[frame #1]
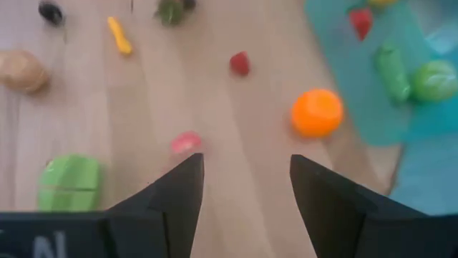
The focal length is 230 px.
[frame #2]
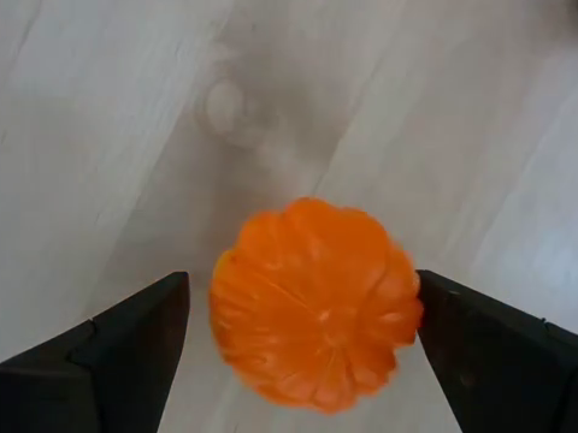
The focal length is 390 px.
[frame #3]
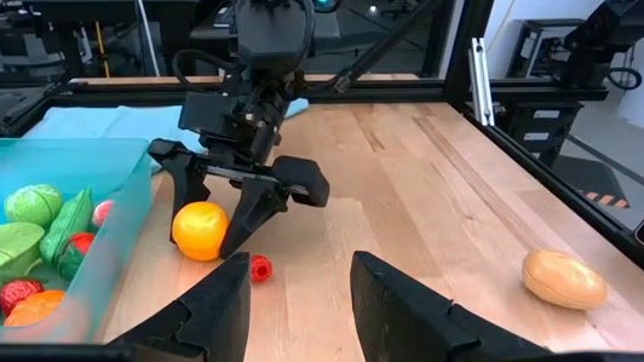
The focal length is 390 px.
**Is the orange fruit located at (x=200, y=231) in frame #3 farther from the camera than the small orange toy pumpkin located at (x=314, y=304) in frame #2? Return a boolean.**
true

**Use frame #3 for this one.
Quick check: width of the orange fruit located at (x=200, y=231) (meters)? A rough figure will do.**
0.05 meters

